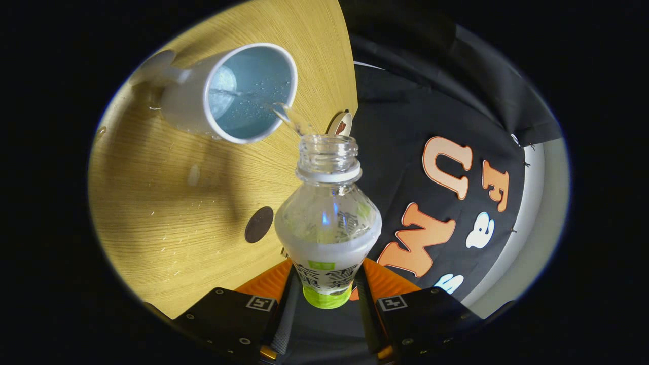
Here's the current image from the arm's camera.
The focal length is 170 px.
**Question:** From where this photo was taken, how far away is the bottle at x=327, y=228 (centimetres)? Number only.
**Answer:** 7.9

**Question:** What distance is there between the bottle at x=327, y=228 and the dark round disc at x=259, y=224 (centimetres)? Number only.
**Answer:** 36.6

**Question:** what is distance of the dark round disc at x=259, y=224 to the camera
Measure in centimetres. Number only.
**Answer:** 39.0

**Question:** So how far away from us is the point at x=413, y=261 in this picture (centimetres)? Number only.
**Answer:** 62.5

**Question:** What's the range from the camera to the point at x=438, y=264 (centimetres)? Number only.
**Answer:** 60.0

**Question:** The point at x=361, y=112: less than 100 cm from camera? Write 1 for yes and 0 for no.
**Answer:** 1

